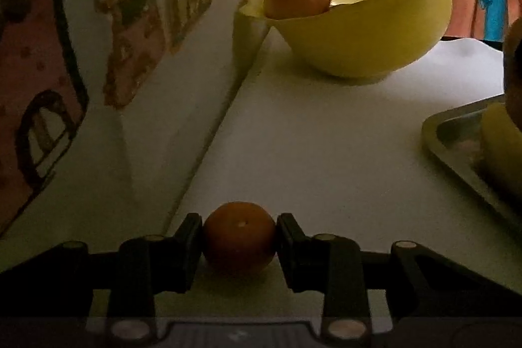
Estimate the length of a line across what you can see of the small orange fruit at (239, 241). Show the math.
Physical size: about 2.9 cm
Edges: (239, 202), (239, 274)
Size in the image = 274 - 202 = 72 px
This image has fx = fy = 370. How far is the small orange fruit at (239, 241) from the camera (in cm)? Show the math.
Distance from the camera = focal length * physical size / size in the image = 370 * 2.9 / 72 = 14.9 cm
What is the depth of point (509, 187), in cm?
16.8
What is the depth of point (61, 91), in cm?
9.5
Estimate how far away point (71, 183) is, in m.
0.103
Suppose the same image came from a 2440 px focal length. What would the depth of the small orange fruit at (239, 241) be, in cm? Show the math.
Distance from the camera = focal length * physical size / size in the image = 2440 * 2.9 / 72 = 98.3 cm
